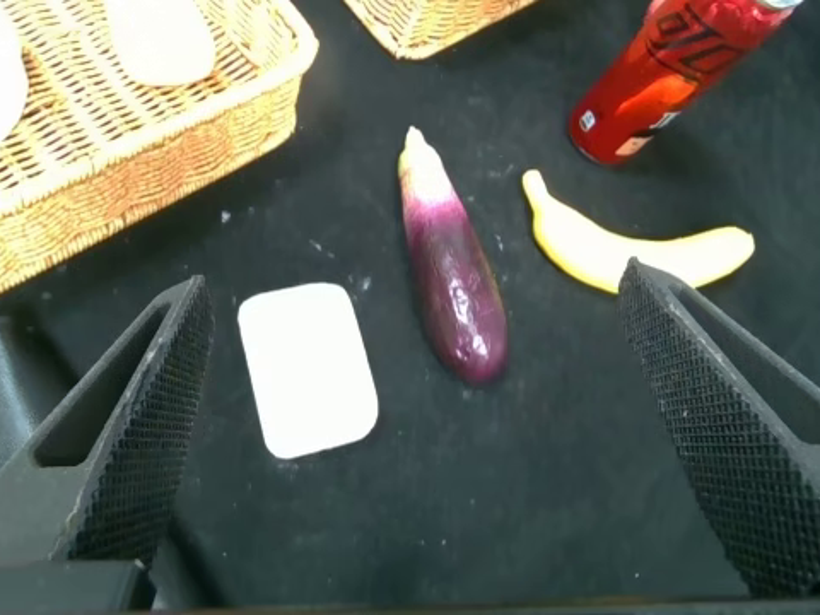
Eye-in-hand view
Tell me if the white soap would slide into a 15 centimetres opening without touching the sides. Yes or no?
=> yes
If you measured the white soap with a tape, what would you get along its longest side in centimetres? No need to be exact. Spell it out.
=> nine centimetres
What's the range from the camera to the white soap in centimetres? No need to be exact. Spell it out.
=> twenty-eight centimetres
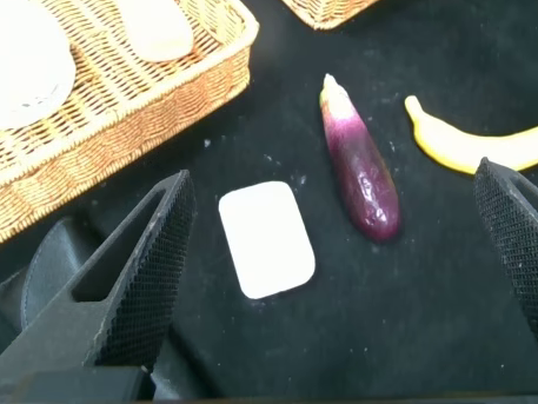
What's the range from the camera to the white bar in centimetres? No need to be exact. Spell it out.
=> twenty-nine centimetres
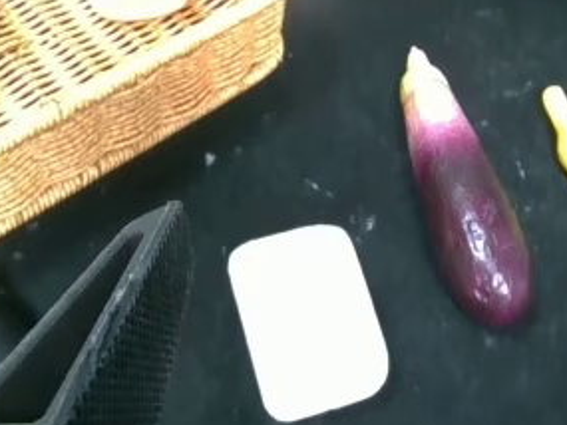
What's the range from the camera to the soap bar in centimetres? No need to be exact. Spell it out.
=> twenty-nine centimetres
